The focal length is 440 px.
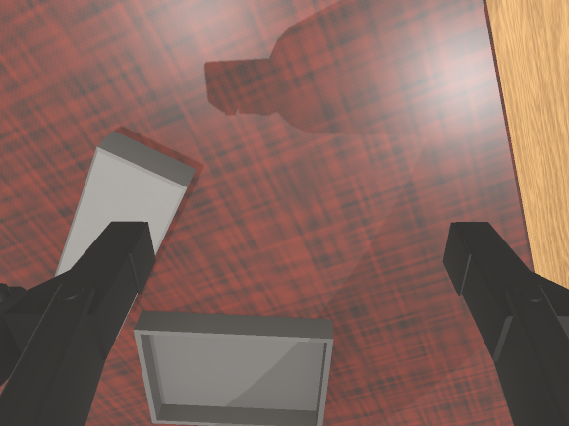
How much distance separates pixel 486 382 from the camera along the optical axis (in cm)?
29.1

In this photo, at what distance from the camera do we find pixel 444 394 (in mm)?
299

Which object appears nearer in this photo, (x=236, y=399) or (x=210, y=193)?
(x=210, y=193)

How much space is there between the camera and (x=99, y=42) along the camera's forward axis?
0.186m

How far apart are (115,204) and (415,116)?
0.142 metres

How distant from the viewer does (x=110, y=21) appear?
182 mm

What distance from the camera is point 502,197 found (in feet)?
0.714

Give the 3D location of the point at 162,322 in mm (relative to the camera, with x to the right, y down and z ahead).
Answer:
(-71, 64, 260)

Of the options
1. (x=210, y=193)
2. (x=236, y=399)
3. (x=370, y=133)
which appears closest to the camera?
(x=370, y=133)

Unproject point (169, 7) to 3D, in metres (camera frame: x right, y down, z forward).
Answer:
(-0.046, -0.083, 0.178)

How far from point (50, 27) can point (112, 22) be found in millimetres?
27

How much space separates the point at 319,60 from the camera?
18.6 centimetres

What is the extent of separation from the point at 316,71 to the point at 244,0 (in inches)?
1.60

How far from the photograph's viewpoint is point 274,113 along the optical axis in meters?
0.199

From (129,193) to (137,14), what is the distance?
0.076 m

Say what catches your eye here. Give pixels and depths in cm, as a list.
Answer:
- tray [235, 369]: 28.9 cm
- block [126, 194]: 20.0 cm

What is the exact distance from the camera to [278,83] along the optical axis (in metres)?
0.192

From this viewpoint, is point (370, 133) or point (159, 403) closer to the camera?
point (370, 133)
